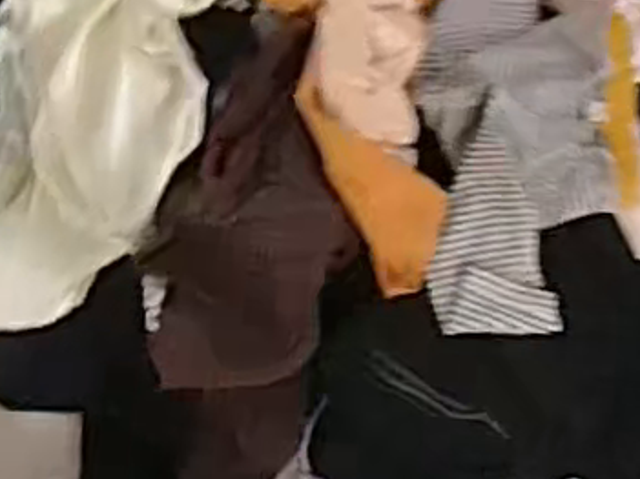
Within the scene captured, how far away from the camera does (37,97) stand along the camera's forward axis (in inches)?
43.49

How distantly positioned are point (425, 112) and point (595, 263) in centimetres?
23.5

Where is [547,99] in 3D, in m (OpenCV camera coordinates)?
(0.215, -0.132, 1.083)

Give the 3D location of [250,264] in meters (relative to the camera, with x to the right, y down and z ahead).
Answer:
(-0.061, 0.022, 1.087)

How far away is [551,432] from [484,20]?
16.57 inches

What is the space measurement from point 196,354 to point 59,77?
277 millimetres

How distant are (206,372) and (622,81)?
474 millimetres

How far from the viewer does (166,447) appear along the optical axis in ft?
3.64

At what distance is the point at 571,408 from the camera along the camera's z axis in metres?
1.18

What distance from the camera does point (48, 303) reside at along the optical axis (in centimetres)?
113.8

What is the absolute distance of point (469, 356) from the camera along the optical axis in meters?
1.15

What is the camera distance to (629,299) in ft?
3.85

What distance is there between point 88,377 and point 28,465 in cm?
9.7

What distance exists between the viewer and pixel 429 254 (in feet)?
3.55

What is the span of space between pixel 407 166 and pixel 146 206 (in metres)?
0.24

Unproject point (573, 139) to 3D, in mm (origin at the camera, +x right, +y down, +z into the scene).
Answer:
(240, -94, 1085)

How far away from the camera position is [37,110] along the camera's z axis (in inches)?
42.77

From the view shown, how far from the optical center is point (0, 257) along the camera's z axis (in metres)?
1.13
